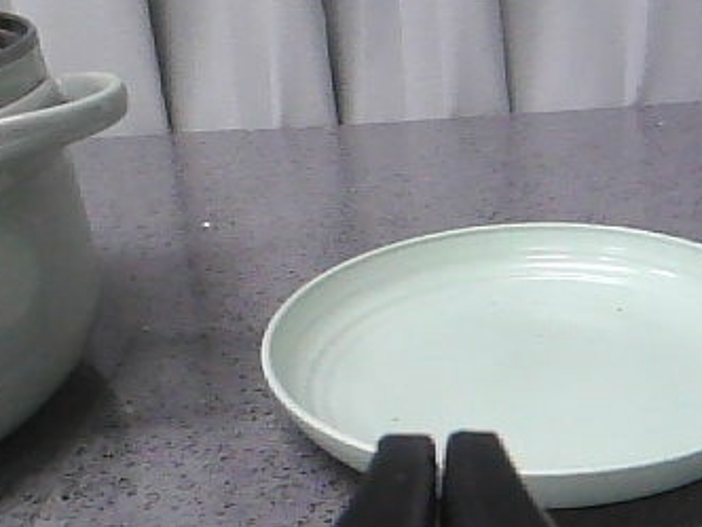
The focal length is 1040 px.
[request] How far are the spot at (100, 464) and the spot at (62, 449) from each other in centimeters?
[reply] 2.0
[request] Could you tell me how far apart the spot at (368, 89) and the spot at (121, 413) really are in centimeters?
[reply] 43.5
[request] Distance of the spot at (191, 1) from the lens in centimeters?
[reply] 77.3
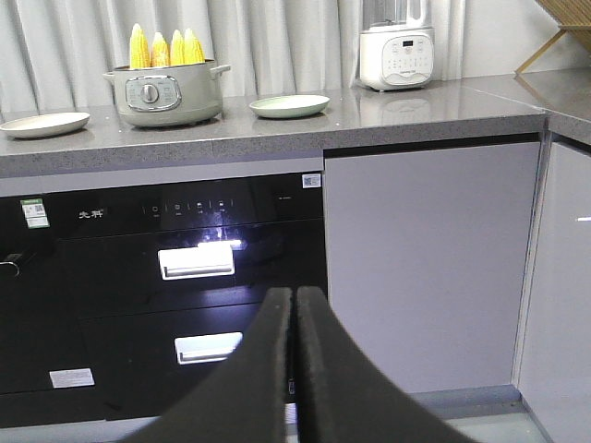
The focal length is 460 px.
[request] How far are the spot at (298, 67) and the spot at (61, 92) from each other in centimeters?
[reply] 77.5
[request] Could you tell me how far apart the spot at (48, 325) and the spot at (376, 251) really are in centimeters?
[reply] 78.1
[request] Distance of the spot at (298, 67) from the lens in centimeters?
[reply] 152.0
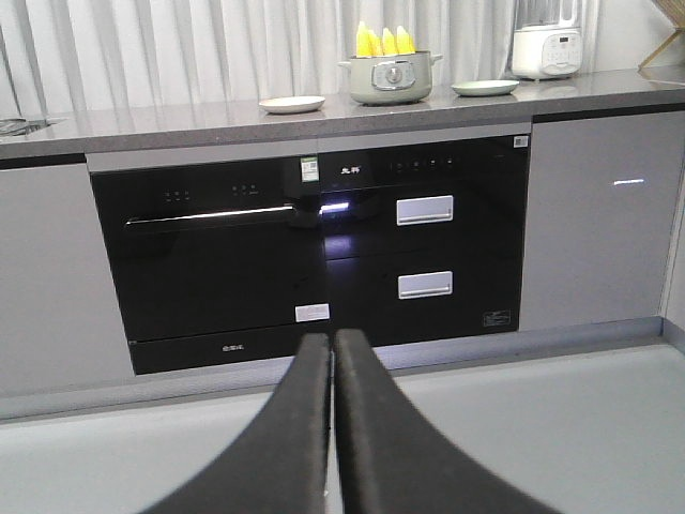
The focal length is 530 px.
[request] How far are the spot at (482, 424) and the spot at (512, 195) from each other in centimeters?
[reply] 66.1
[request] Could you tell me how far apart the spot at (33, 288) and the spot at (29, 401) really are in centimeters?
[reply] 34.1
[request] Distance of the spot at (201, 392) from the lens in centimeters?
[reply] 175.0
